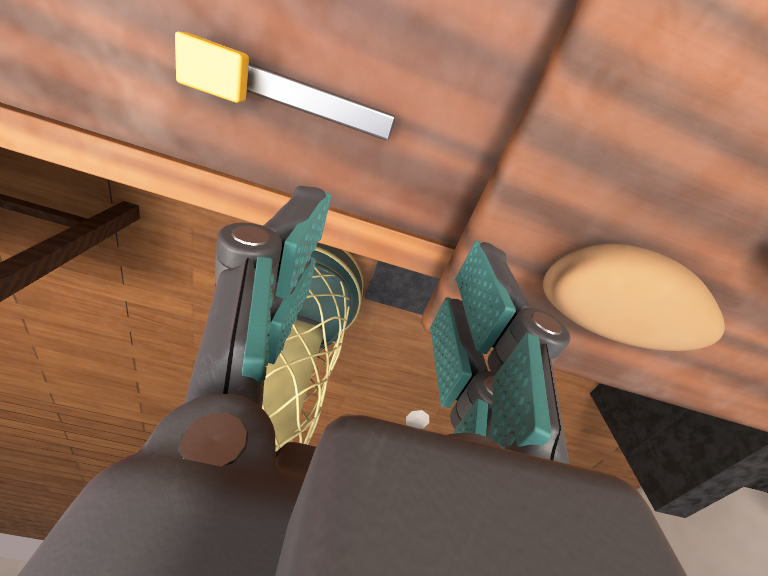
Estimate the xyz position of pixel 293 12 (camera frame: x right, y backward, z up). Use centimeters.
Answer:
(-7.0, -26.5, 21.5)

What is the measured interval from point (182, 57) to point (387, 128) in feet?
0.54

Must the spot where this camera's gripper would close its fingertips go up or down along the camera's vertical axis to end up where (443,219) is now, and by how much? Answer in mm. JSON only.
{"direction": "up", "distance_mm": 71}

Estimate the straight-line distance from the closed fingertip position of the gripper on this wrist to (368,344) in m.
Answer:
1.91

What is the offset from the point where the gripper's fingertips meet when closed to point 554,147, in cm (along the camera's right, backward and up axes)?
(13.9, -14.1, 11.5)

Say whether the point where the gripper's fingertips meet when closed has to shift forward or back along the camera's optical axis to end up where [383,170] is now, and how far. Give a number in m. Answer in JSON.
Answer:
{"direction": "forward", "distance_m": 0.193}

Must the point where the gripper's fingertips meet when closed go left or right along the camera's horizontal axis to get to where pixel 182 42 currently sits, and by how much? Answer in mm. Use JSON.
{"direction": "left", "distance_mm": 151}

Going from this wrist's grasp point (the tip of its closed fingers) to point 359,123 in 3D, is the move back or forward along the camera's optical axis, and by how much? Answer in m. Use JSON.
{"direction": "forward", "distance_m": 0.163}

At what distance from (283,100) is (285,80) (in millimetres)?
15

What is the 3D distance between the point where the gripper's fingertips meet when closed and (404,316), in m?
1.76

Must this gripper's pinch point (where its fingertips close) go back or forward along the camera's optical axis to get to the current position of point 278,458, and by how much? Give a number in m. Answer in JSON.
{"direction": "back", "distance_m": 0.086}

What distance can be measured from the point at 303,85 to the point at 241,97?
0.169ft

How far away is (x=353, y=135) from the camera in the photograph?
31.3cm

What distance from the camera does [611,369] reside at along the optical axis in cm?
40.1

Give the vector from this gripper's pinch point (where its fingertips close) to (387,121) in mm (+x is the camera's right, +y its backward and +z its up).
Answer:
(3, -161, 146)

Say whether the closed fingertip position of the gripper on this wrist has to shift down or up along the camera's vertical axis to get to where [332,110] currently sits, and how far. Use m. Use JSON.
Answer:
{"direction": "up", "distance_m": 0.154}

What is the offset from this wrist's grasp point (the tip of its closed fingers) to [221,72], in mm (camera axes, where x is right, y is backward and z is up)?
(-126, -128, 167)

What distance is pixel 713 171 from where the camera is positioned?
0.28 m

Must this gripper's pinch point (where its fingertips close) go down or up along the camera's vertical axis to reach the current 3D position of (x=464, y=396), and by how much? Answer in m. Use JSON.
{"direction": "down", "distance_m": 0.038}

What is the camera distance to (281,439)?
115.0 centimetres
